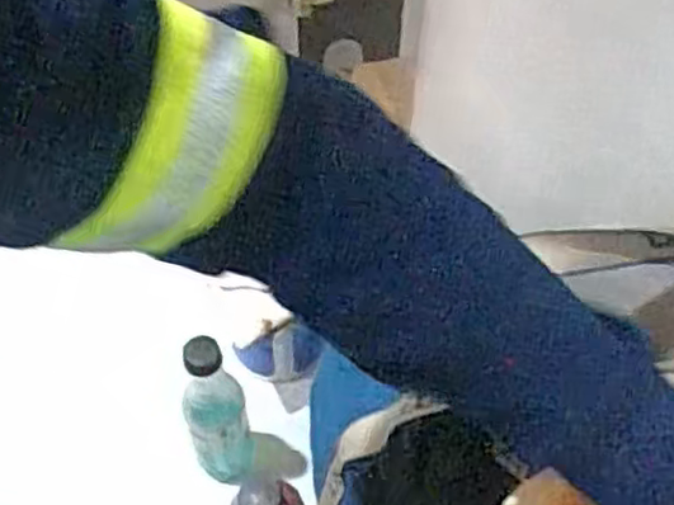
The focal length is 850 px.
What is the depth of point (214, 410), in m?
0.727
